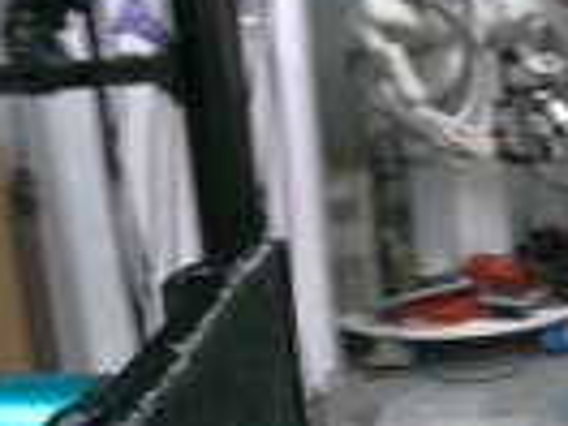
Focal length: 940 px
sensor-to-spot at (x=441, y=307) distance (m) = 3.1
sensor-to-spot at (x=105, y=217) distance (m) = 2.0
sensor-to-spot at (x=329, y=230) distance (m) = 3.2
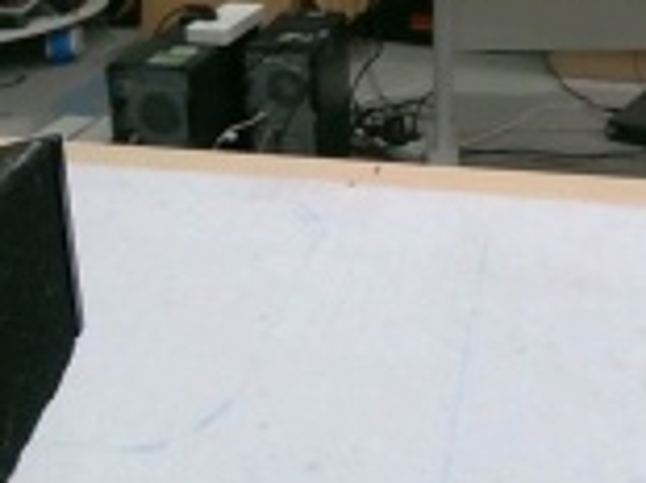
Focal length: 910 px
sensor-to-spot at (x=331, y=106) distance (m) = 1.9
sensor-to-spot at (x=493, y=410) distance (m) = 0.3
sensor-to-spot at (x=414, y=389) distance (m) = 0.3
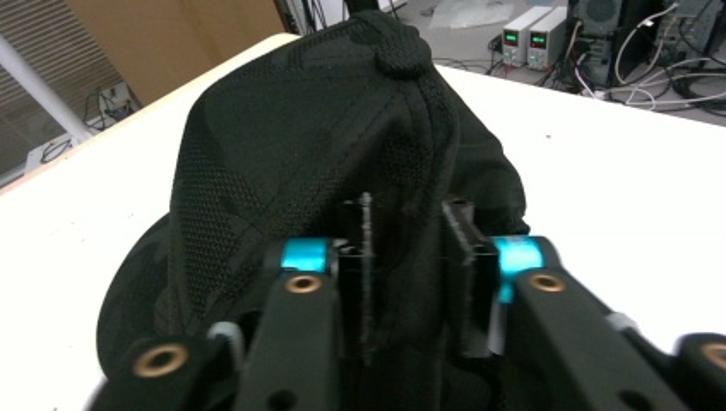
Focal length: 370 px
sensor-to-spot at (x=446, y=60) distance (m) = 1.7
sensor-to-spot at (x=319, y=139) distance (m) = 0.1
